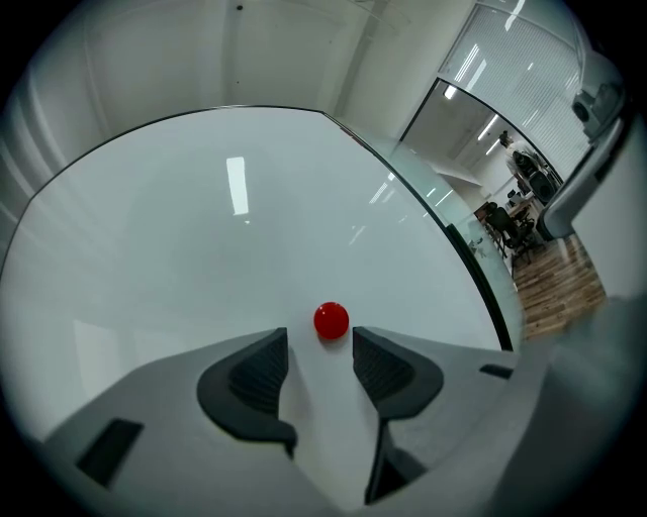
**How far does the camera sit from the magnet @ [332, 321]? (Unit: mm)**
119 millimetres

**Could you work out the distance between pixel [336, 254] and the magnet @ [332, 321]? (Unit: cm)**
6.7 centimetres

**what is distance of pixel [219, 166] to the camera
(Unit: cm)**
17.4 centimetres

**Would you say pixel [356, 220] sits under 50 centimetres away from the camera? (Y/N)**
Y

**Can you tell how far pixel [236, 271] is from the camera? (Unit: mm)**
120 millimetres

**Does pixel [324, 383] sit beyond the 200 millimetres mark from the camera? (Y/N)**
N

